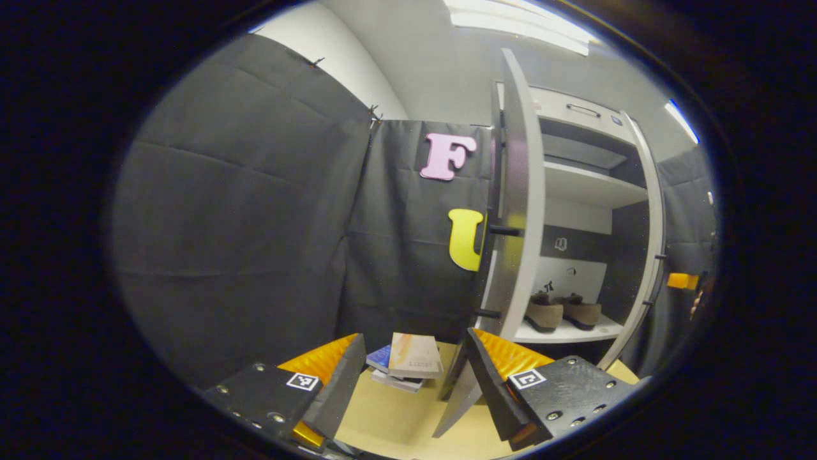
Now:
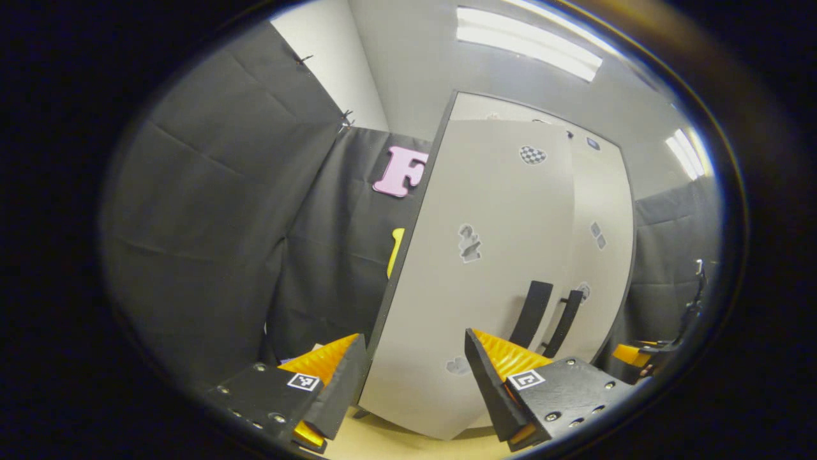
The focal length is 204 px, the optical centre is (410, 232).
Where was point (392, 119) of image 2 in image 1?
[411, 107]
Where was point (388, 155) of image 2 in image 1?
[427, 142]
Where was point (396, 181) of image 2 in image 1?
[441, 165]
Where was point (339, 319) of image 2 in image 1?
[410, 305]
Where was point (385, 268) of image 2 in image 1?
[448, 248]
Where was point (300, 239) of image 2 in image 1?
[360, 234]
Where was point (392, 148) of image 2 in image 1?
[429, 135]
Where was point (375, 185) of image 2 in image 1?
[422, 172]
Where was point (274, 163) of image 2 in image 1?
[319, 165]
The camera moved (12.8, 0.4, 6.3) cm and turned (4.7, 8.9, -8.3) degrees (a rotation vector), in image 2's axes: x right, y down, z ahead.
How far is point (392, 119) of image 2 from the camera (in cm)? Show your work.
In image 1: (411, 107)
Lens distortion: too large to triangulate
Depth by eye: about 229.1 cm
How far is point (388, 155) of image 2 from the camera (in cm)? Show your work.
In image 1: (427, 142)
Lens distortion: too large to triangulate
Depth by eye: about 108.8 cm
